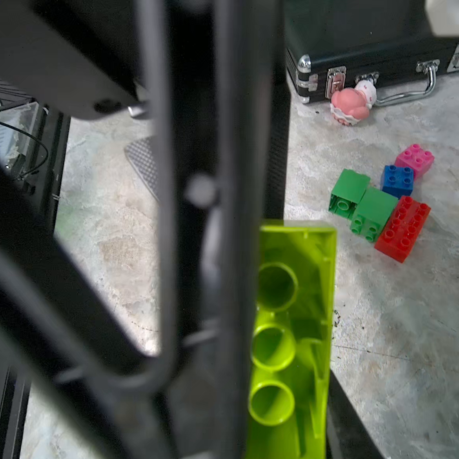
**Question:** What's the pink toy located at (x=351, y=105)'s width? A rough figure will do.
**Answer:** 5 centimetres

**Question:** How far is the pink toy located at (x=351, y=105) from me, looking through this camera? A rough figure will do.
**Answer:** 37 centimetres

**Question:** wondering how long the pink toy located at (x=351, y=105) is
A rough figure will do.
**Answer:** 7 centimetres

